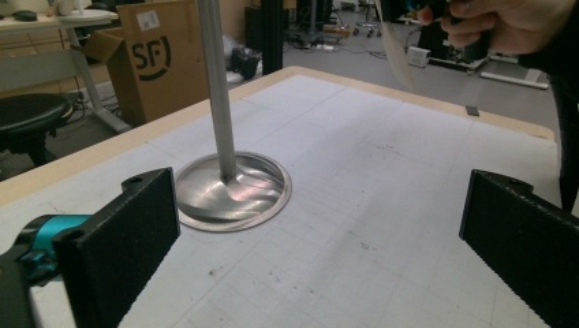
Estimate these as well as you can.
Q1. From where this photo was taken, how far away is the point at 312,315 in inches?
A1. 9.3 inches

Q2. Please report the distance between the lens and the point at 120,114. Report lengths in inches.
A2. 73.3 inches

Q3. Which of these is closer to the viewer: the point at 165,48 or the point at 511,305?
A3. The point at 511,305

